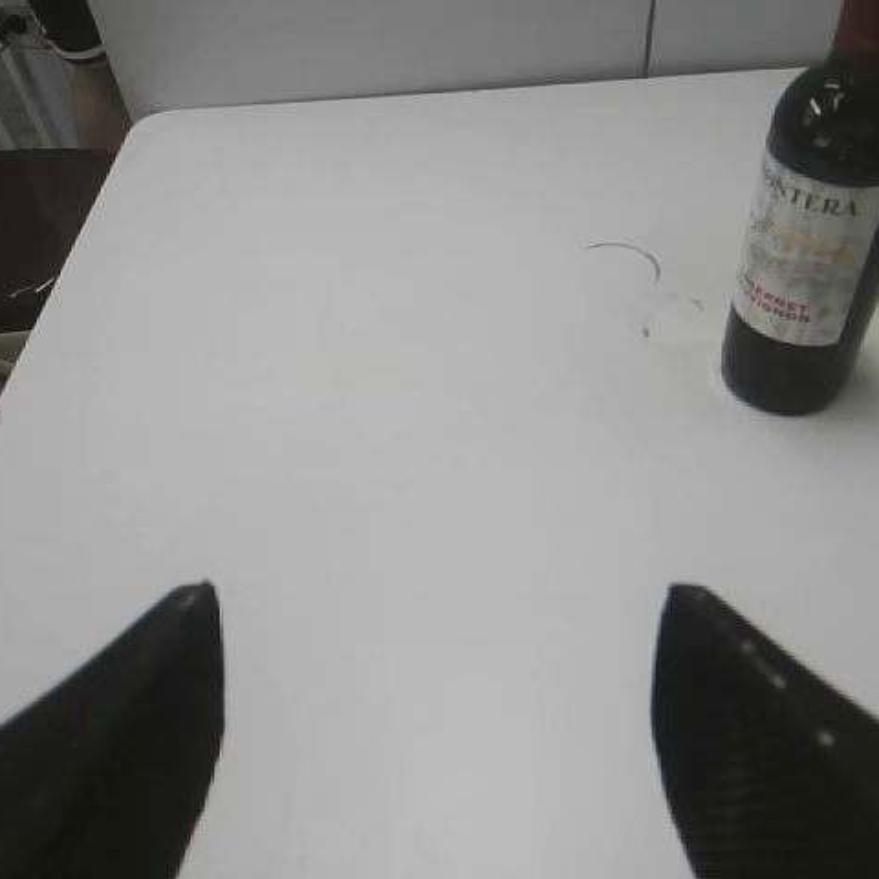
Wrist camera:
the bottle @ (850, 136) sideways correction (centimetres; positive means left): -15
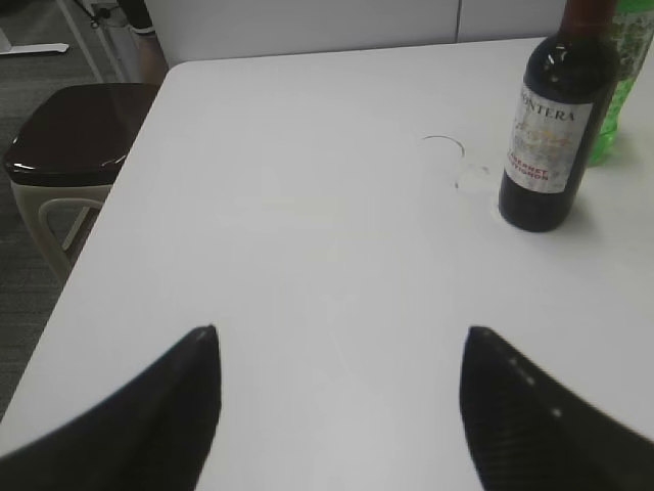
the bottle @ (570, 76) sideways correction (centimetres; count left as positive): -15
